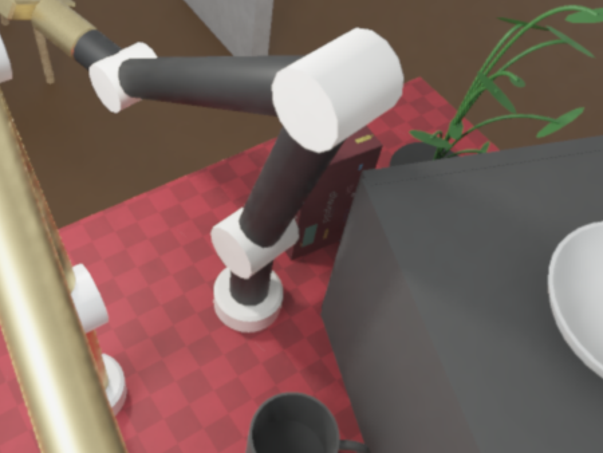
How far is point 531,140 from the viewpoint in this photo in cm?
241.0

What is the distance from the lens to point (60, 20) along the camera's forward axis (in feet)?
2.622

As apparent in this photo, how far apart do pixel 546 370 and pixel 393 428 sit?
0.172 m

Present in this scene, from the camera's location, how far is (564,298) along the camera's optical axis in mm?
532

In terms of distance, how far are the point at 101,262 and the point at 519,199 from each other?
0.498 m

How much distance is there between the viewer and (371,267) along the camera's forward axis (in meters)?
0.608

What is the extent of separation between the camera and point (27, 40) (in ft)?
7.898

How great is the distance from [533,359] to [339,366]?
0.290 meters

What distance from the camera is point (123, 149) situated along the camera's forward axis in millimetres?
2151

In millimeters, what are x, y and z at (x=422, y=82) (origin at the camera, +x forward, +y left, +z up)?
(1083, -198, 236)

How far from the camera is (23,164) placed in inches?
16.02

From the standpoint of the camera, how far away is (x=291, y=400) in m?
0.669

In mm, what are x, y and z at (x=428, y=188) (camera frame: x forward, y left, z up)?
(601, -115, 35)

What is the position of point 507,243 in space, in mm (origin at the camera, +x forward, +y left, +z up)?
(574, -178, -15)

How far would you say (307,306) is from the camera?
0.808 m

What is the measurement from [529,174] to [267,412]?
1.152ft
